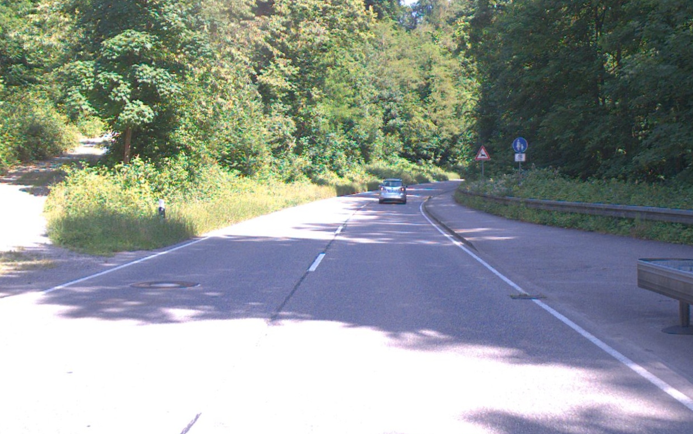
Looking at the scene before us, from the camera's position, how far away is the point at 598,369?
785 centimetres

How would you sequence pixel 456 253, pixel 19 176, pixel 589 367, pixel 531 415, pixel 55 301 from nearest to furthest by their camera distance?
pixel 531 415 < pixel 589 367 < pixel 55 301 < pixel 456 253 < pixel 19 176

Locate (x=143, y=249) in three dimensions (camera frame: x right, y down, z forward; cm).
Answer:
(-465, 71, 2107)

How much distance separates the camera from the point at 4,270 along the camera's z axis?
53.0 feet

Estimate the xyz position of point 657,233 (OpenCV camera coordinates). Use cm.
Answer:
(776, 40, 2227)

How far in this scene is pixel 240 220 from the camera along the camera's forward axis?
33.2 metres

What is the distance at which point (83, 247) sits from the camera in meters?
20.7

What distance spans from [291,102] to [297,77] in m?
2.15

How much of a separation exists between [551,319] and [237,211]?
2320cm

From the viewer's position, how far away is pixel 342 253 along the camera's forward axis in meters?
20.8

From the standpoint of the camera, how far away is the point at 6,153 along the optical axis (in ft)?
121

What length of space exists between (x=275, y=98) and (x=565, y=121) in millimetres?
27899

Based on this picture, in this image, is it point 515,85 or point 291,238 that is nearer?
point 291,238

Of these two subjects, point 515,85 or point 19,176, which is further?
point 515,85

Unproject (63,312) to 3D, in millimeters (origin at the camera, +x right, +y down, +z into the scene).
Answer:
(-3354, 1081, 10978)

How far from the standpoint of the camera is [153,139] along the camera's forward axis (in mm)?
29711

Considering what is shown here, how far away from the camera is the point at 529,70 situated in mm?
51069

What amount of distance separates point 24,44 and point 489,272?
101 feet

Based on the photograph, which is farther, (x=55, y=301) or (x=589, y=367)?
(x=55, y=301)

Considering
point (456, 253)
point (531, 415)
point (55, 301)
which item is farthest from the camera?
point (456, 253)

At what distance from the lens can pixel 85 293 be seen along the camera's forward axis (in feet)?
42.2

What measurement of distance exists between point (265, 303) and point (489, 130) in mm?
67977

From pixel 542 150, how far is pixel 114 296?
147 ft
